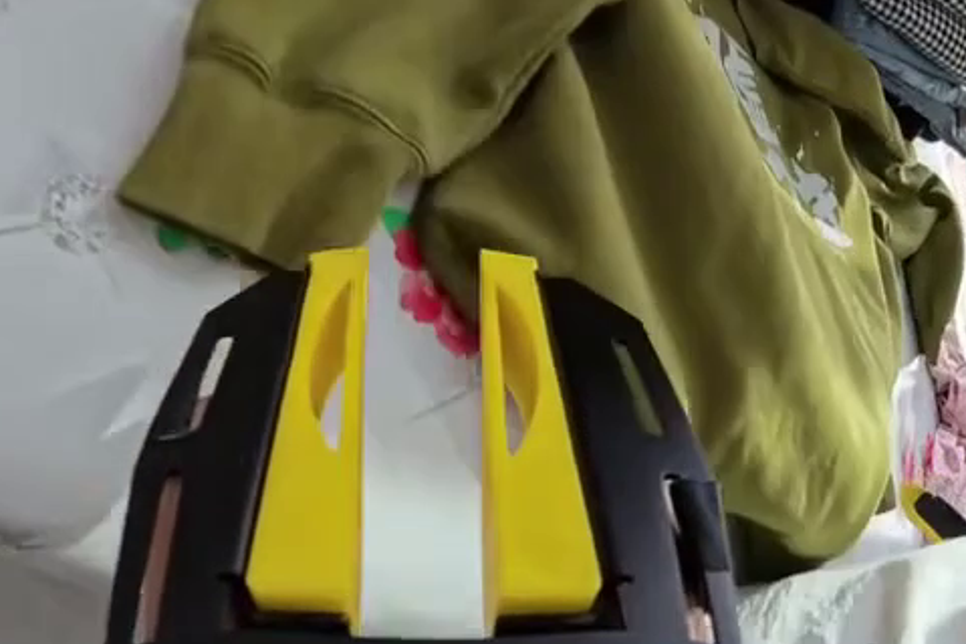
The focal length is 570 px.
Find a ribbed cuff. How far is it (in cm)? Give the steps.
Position in the image: (243, 168)
Edge pixels: (159, 124), (378, 217)
Size in the image = sqrt((378 - 159)**2 + (217 - 124)**2) = 238 px
True size ~ 8.5 cm
Distance from the camera = focal length * true size / size in the image = 570 * 8.5 / 238 = 20.4 cm
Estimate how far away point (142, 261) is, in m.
0.179
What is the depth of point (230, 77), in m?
0.193
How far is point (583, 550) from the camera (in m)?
0.065
